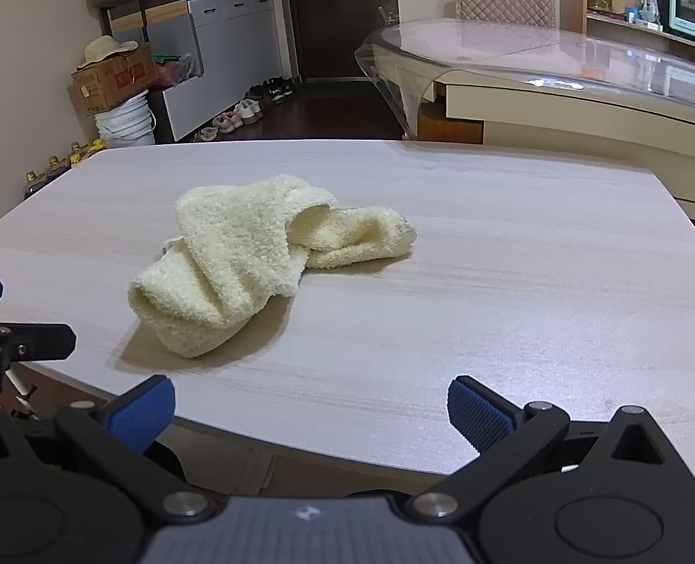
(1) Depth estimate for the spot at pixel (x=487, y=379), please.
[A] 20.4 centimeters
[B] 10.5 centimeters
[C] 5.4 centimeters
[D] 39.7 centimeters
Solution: A
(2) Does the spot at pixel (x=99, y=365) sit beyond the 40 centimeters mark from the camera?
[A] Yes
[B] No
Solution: B
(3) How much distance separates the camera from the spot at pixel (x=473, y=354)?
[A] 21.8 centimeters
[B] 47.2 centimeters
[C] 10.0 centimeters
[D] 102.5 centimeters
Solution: A
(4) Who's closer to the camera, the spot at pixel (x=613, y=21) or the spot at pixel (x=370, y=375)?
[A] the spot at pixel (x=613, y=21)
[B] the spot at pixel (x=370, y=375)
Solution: B
